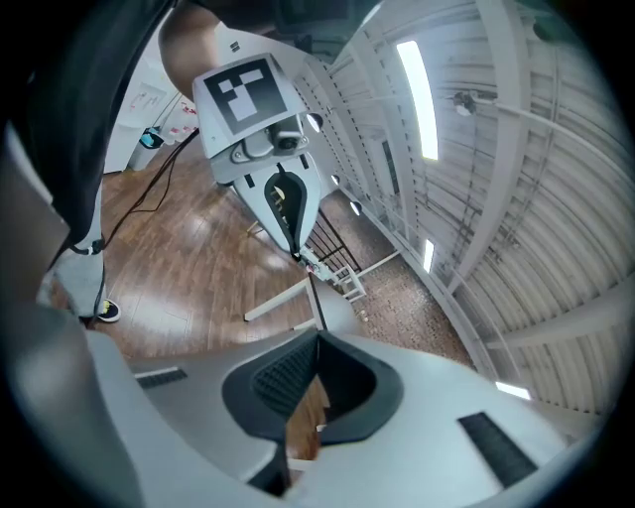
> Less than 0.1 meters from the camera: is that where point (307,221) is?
no
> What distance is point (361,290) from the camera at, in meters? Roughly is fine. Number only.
3.4
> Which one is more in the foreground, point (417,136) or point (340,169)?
point (417,136)
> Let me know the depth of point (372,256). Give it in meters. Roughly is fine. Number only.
4.6
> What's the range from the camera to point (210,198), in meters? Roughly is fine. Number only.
1.4
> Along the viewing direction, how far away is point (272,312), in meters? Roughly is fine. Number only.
1.4
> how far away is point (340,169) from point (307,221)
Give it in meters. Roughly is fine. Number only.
5.5
